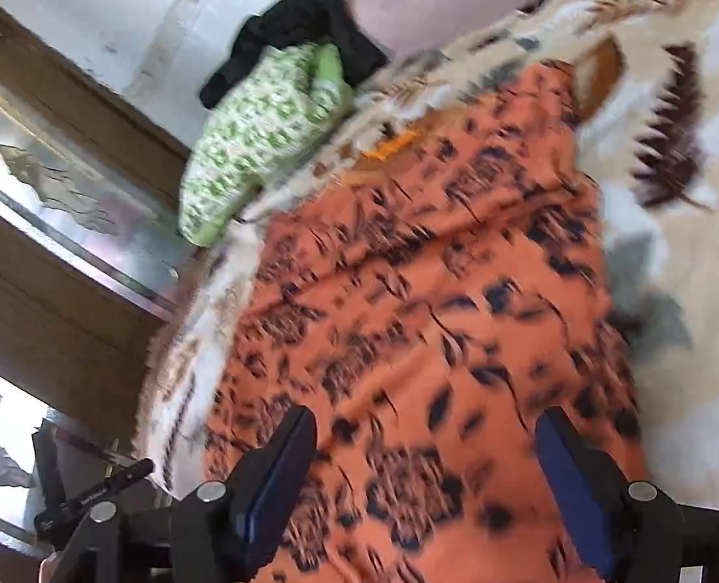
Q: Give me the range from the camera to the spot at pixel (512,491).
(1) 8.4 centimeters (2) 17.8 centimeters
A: (2) 17.8 centimeters
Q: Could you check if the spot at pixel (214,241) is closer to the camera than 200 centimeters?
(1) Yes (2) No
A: (1) Yes
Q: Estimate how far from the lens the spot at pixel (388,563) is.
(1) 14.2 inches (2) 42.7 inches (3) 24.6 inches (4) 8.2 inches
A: (4) 8.2 inches
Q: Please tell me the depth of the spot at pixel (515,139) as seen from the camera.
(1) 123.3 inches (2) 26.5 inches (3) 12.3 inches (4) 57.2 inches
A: (3) 12.3 inches
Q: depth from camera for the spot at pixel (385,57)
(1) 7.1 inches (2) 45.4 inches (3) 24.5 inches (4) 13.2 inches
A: (3) 24.5 inches
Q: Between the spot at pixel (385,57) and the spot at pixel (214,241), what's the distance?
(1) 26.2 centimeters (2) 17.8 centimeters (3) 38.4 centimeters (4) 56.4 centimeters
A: (4) 56.4 centimeters
